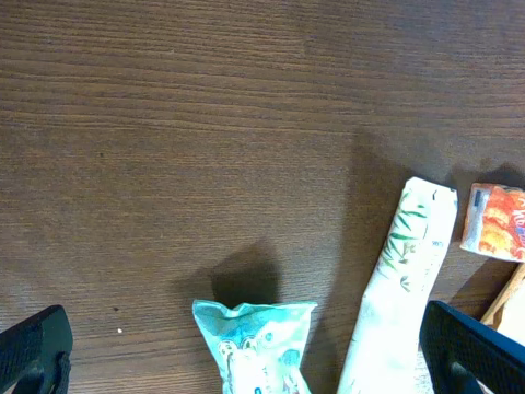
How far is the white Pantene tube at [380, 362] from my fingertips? 20.2 centimetres.
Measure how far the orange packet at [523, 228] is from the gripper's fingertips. 25.6 centimetres.
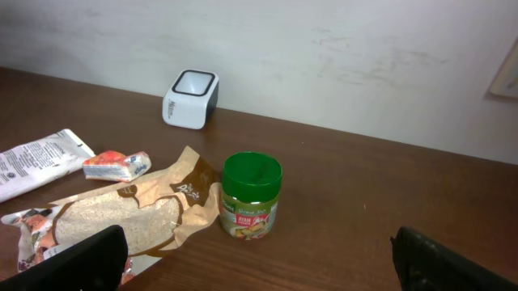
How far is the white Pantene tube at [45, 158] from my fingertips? 38.0 centimetres.
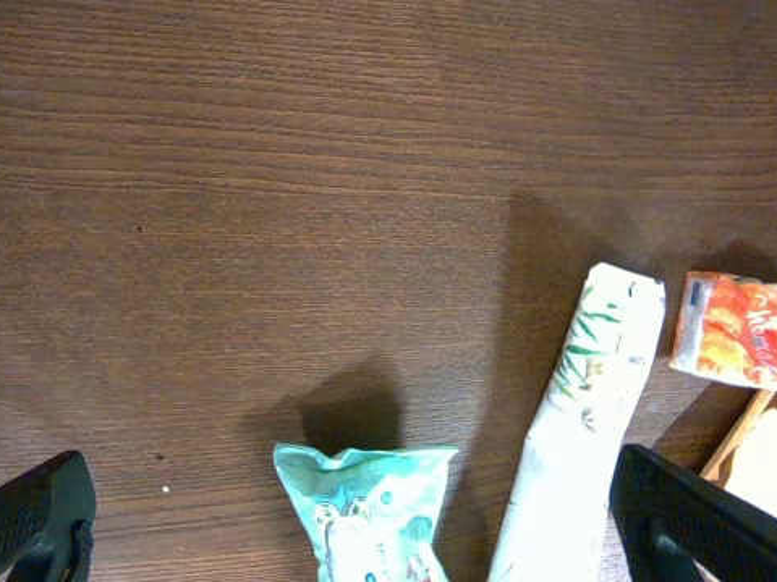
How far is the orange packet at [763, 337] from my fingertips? 25.9 centimetres.
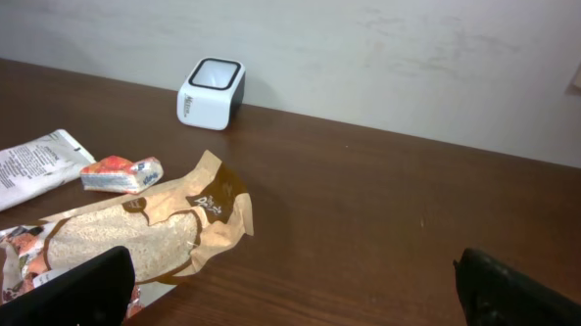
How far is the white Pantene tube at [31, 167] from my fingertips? 37.8 centimetres.
